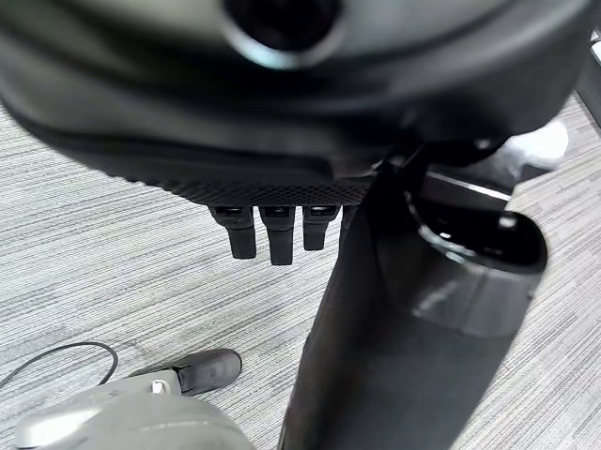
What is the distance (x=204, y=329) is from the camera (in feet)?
1.846

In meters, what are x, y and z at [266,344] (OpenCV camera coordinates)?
(-0.099, 0.225, 0.588)

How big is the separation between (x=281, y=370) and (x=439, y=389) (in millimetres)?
587

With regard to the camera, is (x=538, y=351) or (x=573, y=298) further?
(x=573, y=298)

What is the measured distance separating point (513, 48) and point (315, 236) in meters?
0.134

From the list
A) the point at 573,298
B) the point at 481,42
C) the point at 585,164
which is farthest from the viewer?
the point at 585,164

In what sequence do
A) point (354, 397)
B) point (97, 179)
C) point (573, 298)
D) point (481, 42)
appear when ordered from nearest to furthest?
point (481, 42)
point (354, 397)
point (97, 179)
point (573, 298)

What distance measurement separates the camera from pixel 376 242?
0.200 feet

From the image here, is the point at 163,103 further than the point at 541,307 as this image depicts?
No

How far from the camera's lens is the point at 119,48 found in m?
0.041

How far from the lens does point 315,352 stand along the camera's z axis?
3.32 inches

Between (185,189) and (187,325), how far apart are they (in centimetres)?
54.6

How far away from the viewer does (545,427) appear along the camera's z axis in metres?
0.743

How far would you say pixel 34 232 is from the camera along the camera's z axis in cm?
52.4

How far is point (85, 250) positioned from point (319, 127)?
25.68 inches

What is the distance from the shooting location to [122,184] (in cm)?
58.1

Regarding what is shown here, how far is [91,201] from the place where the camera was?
55.9 cm

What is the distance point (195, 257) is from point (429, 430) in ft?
1.915

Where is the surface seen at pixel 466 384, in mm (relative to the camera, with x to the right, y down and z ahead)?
(33, 32, 61)

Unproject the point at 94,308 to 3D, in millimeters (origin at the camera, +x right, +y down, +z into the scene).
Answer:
(-404, 134, 523)

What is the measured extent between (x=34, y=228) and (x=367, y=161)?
0.705 m

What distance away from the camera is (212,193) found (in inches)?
3.63

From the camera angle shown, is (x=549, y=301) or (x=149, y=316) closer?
(x=149, y=316)
